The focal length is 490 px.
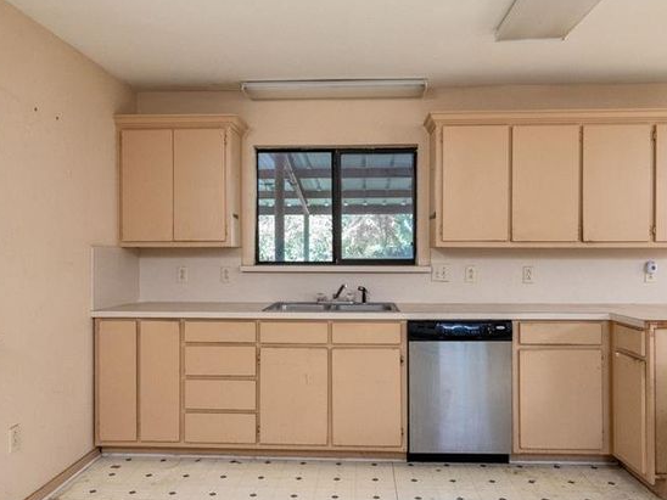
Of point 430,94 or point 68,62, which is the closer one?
point 68,62

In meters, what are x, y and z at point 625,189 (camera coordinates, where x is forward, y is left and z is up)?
(3.11, -1.86, 0.39)

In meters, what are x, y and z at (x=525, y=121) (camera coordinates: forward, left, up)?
(3.14, -1.23, 0.83)

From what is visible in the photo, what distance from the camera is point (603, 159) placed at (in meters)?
3.11

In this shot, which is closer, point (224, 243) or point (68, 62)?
point (68, 62)

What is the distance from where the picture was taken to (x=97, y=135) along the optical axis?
309cm

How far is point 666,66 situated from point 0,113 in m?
3.73

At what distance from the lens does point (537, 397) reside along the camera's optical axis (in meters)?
2.89

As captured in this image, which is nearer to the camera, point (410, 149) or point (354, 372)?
point (354, 372)

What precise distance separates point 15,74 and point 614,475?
3.81 metres

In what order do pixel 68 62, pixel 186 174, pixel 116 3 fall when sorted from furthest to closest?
pixel 186 174
pixel 68 62
pixel 116 3

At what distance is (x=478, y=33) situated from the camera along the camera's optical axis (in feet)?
8.50

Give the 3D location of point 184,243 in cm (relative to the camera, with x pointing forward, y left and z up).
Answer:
(332, 100, 4)

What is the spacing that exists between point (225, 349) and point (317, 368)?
57cm

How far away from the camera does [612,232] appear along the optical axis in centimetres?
312

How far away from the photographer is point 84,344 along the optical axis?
2.94m

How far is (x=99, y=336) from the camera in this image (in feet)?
9.94

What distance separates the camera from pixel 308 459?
3.03 m

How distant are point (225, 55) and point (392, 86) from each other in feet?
3.55

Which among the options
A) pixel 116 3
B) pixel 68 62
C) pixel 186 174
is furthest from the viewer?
pixel 186 174

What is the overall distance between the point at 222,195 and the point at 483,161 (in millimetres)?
1731

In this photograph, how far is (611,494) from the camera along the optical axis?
2575mm

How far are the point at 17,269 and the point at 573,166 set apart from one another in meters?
3.20
